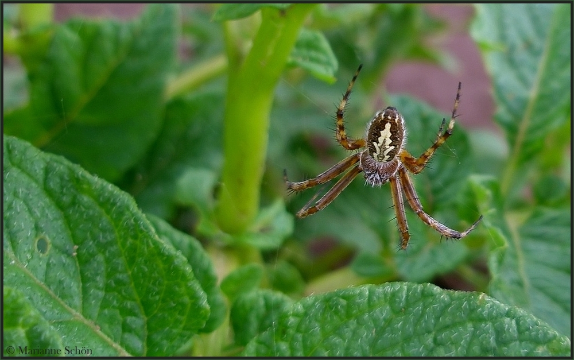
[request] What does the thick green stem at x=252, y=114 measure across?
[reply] 9 mm
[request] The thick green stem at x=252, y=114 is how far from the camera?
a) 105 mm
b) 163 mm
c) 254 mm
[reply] b)
